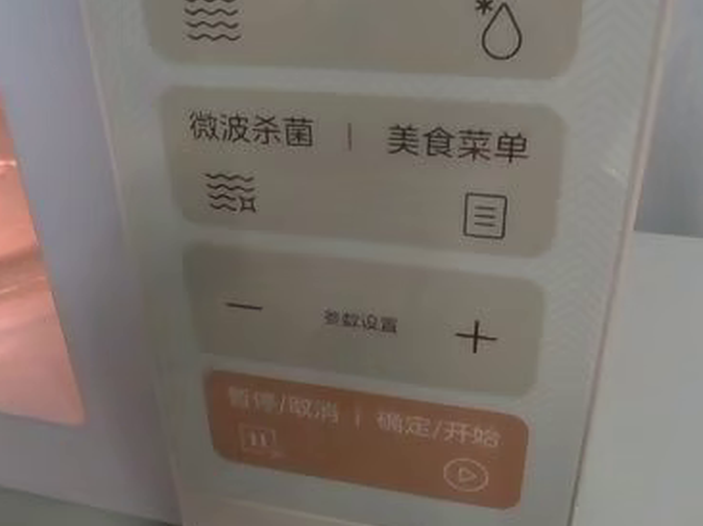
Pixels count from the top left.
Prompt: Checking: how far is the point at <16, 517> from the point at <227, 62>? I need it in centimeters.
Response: I'd say 19cm.

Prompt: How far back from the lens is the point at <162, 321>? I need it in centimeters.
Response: 13cm, roughly.

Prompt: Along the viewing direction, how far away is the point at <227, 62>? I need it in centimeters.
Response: About 11cm.

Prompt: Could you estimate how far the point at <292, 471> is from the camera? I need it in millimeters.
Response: 146mm or so.

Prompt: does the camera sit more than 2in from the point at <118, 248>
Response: Yes.

